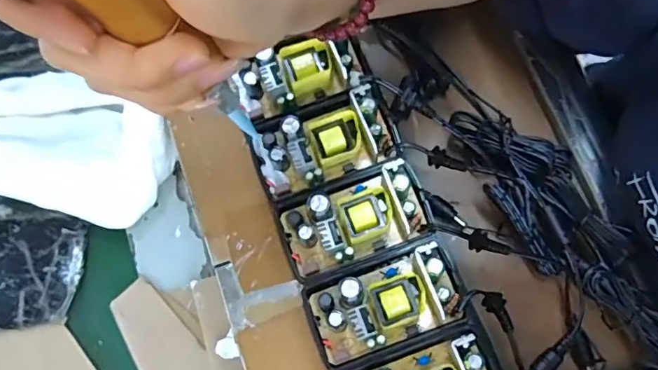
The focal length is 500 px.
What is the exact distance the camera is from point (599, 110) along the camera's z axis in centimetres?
33.4

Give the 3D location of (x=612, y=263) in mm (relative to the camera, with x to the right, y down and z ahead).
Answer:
(172, 47, 290)

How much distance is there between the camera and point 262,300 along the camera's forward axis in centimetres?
27.7

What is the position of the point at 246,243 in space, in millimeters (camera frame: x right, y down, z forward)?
(-47, 34, 289)

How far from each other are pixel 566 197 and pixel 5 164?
35.2 centimetres

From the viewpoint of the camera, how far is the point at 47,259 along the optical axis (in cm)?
34.4

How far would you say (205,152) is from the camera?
303 millimetres

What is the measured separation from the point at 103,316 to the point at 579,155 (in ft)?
1.11

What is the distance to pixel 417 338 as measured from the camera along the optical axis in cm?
25.8

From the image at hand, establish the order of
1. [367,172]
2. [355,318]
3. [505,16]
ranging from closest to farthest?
[355,318] < [367,172] < [505,16]

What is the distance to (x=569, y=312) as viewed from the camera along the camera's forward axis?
30.3cm

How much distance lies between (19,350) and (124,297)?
78 millimetres

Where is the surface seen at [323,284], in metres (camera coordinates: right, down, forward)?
(-0.003, 0.055, 0.270)

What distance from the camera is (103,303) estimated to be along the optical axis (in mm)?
340

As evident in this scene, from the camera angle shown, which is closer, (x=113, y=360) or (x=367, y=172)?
(x=367, y=172)

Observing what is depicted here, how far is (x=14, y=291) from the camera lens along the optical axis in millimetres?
338

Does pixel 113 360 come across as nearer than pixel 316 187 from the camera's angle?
No

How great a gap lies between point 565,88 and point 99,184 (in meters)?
0.32

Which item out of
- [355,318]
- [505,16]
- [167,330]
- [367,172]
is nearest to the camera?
[355,318]

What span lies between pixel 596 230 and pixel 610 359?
0.08 meters

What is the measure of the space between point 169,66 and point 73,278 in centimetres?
23.3

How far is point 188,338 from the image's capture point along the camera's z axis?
31.7cm

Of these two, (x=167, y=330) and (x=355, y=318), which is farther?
(x=167, y=330)
